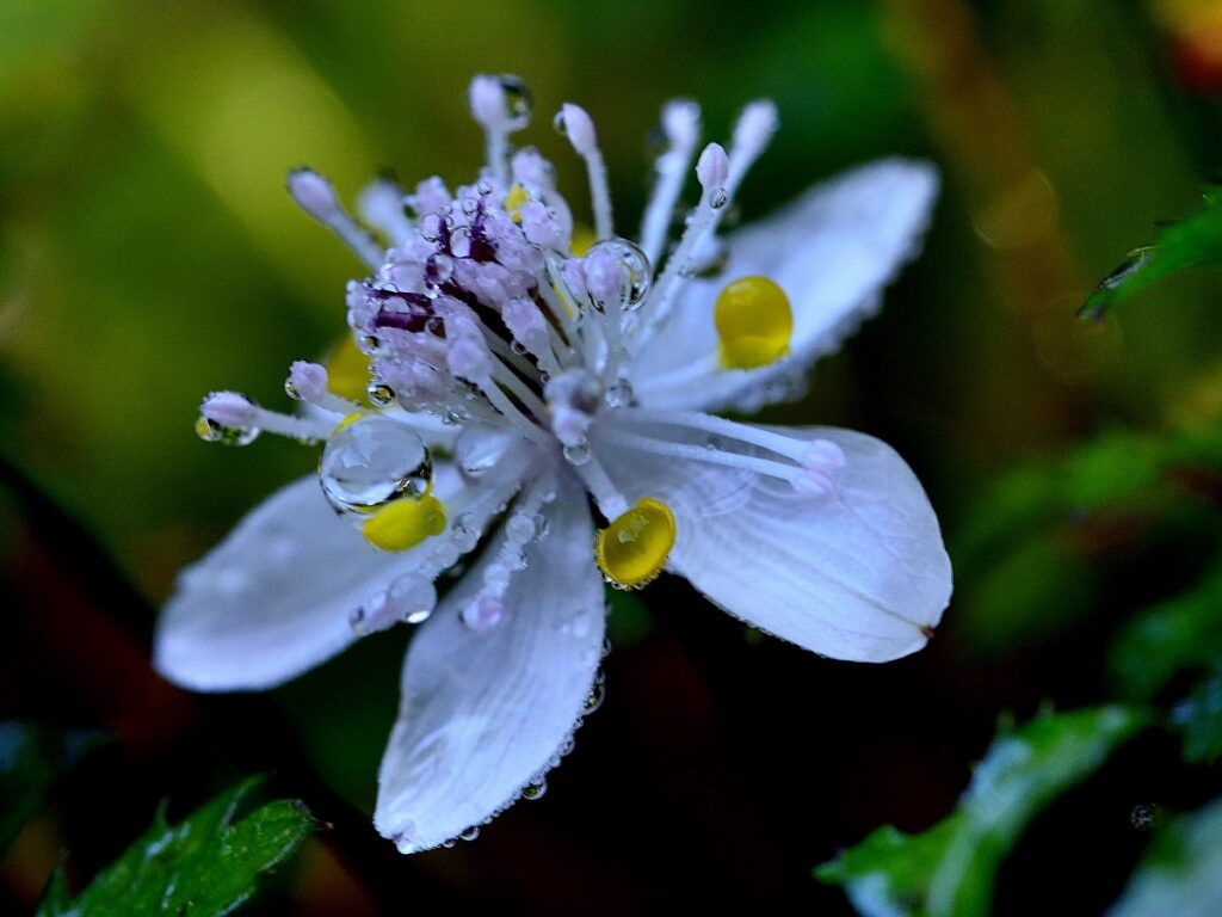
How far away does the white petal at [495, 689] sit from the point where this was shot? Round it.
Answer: ~3 cm.
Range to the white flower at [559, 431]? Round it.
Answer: ~3 cm.
